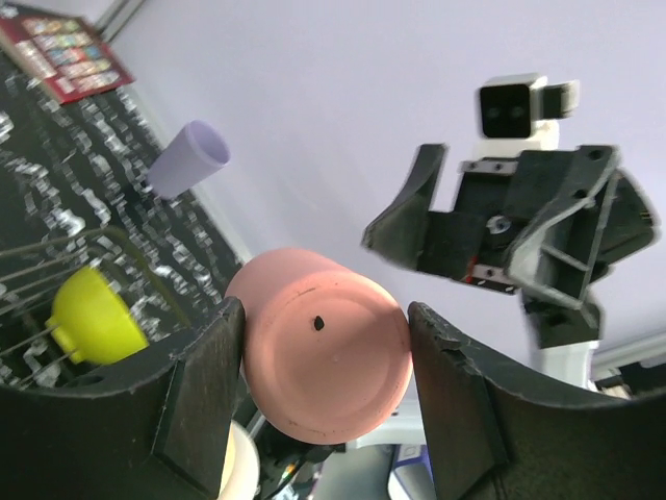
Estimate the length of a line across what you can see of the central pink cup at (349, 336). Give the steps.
True size: about 5.7 cm
Edge pixels: (244, 360), (407, 324)
Size in pixels = sqrt((407 - 244)^2 + (360 - 324)^2) = 167 px
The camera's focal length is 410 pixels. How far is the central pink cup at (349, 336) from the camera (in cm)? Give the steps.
Distance = focal length * true size / size in pixels = 410 * 5.7 / 167 = 14.0 cm
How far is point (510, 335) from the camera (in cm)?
79.9
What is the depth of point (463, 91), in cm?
66.8
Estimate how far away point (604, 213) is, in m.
0.245
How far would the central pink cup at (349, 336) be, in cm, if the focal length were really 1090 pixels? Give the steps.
Distance = focal length * true size / size in pixels = 1090 * 5.7 / 167 = 37.2 cm
